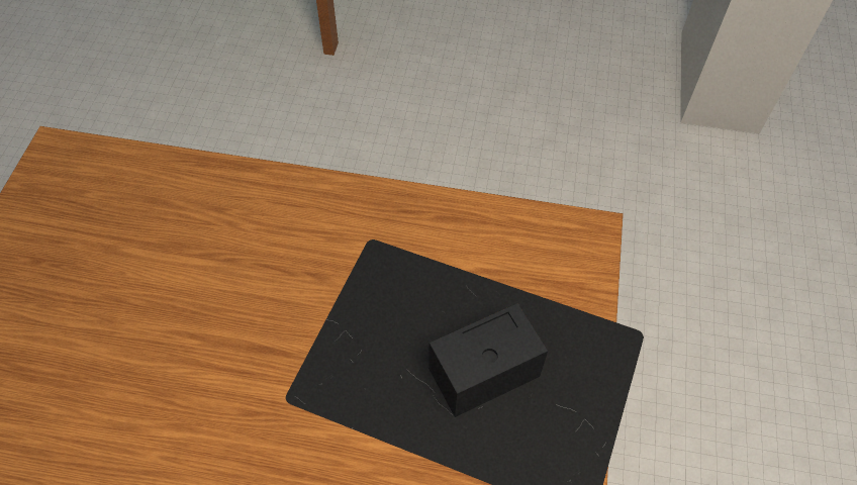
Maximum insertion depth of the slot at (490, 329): 0.005 m
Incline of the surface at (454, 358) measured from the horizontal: 0 degrees
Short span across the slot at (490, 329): 0.024 m
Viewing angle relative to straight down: 33 degrees
